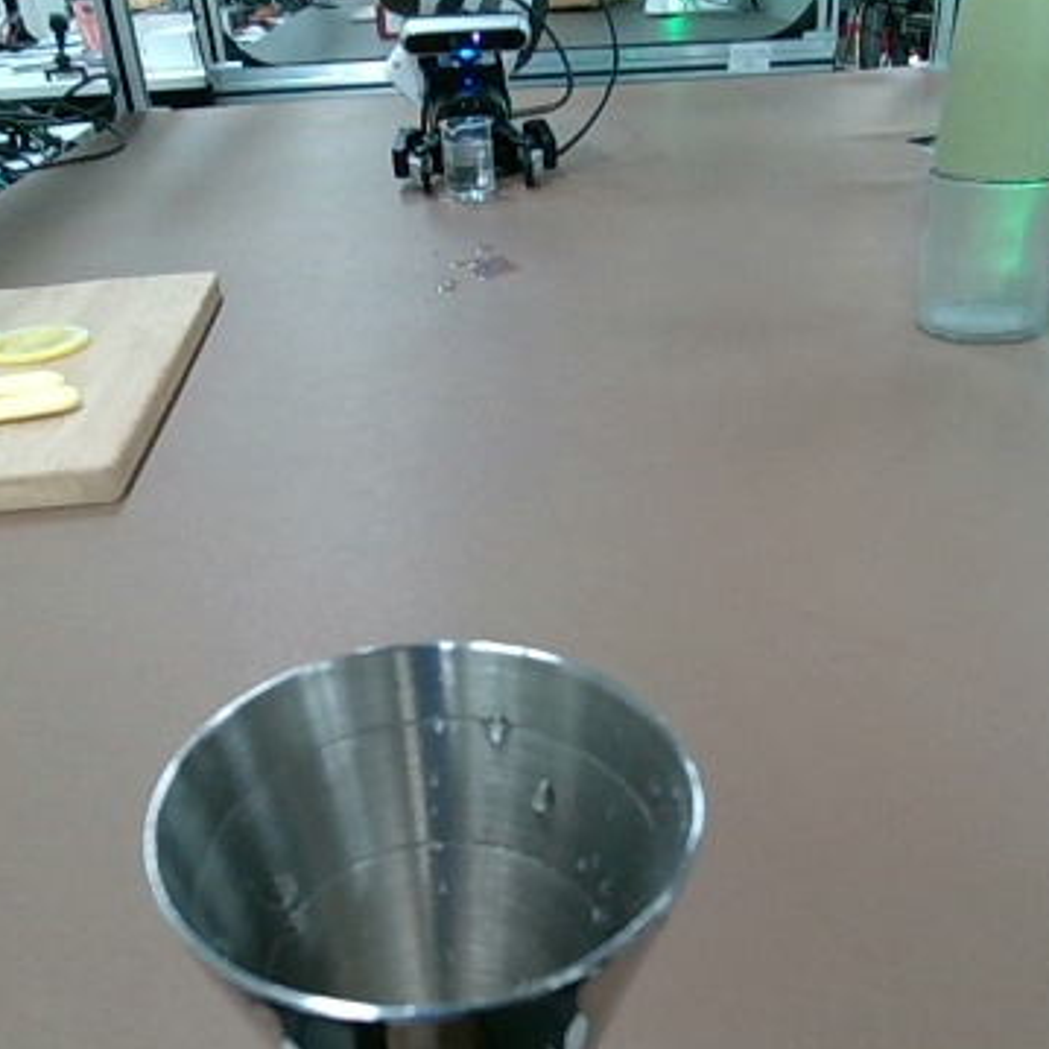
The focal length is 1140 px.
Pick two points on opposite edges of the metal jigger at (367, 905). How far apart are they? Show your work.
True size ≈ 4.6 cm
Edge pixels: (149, 813), (609, 1008)
Size in the image = √((609 − 149)² + (1008 − 813)²) = 500 px
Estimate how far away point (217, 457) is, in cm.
53.1
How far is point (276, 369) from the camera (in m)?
0.63
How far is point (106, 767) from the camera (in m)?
0.34
